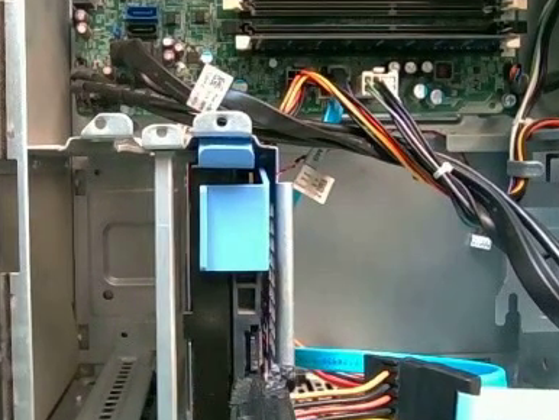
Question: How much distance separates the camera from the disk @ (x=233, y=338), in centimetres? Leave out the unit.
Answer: 17.9

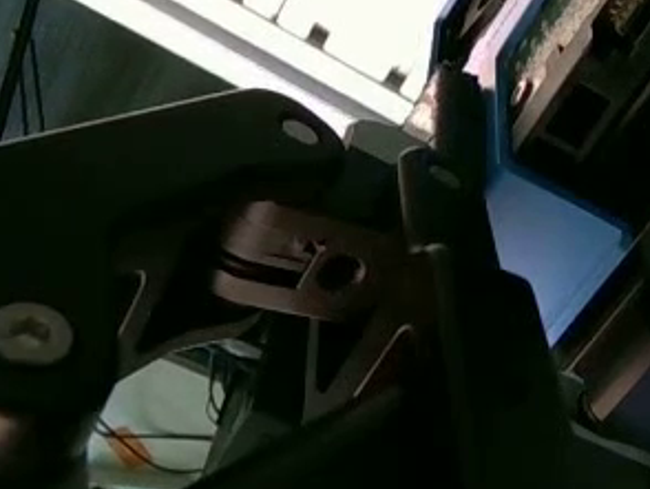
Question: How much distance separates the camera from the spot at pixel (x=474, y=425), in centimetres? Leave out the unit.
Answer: 7.6

